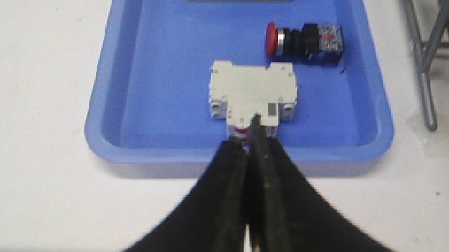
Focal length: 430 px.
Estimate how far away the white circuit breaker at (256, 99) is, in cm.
37.5
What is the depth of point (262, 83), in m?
0.39
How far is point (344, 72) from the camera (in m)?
0.44
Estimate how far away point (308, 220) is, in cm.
7.6
